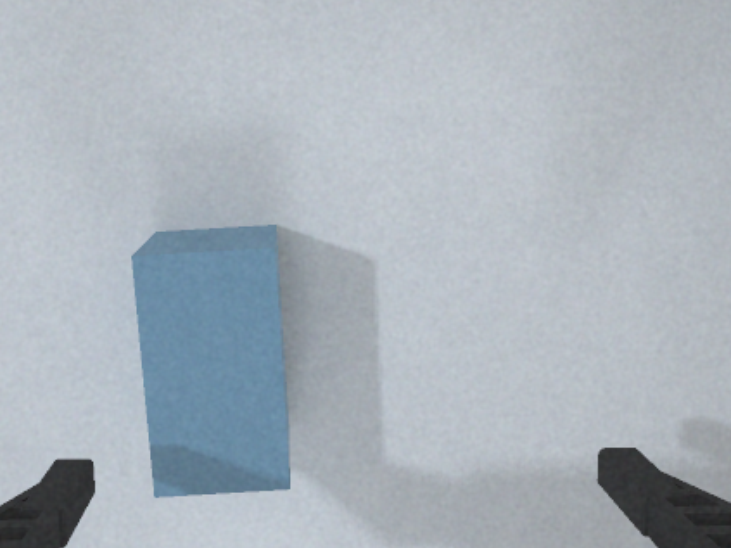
camera depth of the block at (213, 360): 0.174 metres
further back: the point at (266, 369) or the point at (590, 322): the point at (590, 322)
closer one (the point at (239, 436), the point at (541, 196)): the point at (239, 436)
the point at (607, 89) camera depth: 0.203 metres
depth to the point at (130, 35): 0.185 metres
the block at (213, 360)–the point at (239, 436) distance: 0.020 metres
